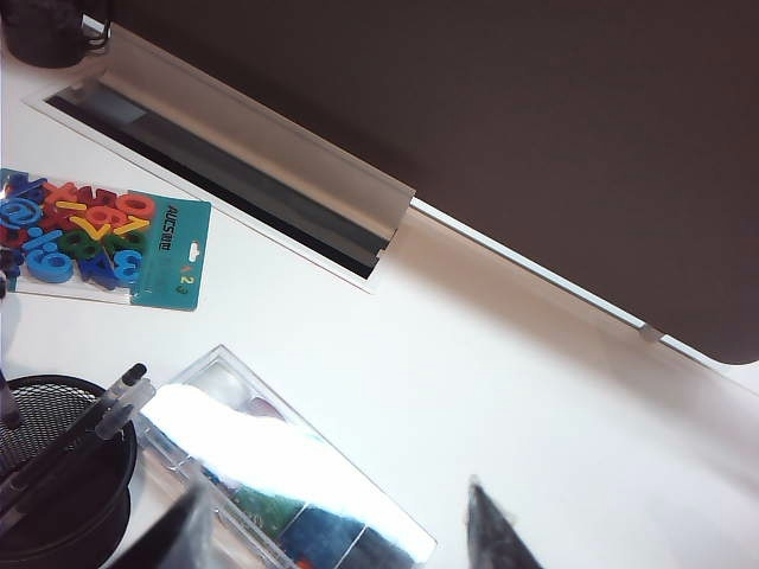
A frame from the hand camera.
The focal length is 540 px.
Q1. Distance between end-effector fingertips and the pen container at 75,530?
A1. Approximately 0.219 m

